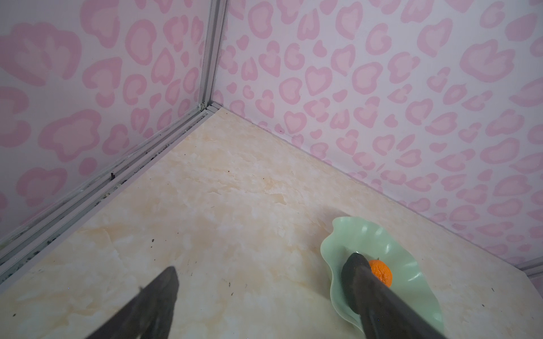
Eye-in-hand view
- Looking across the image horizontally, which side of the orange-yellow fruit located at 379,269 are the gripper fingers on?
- left
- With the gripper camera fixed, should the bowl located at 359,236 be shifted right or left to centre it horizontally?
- left
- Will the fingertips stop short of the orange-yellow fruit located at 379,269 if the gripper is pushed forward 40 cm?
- no
